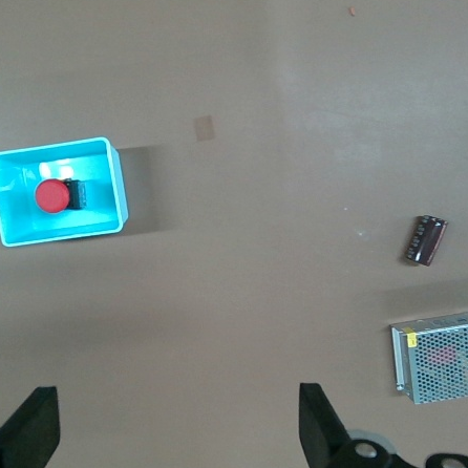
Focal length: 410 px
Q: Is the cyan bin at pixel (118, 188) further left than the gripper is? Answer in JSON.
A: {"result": true}
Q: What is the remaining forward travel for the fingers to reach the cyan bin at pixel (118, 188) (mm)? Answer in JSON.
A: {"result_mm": 323}
